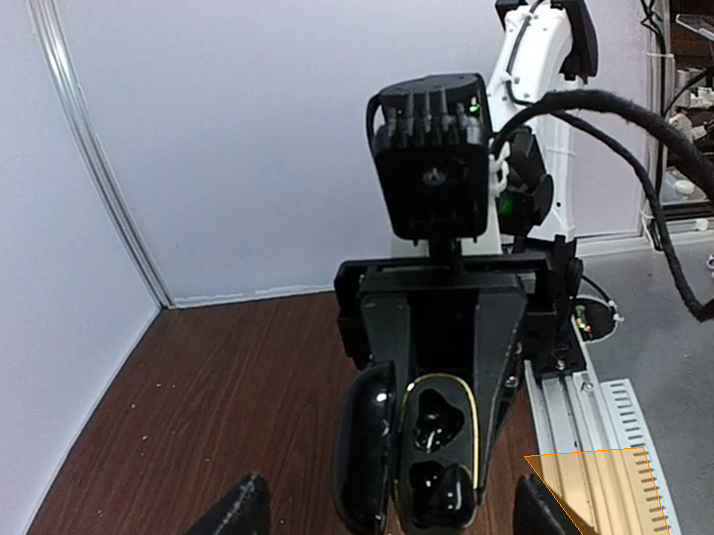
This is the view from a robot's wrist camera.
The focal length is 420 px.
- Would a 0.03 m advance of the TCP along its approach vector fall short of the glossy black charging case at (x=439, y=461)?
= No
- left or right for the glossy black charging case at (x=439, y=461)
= right
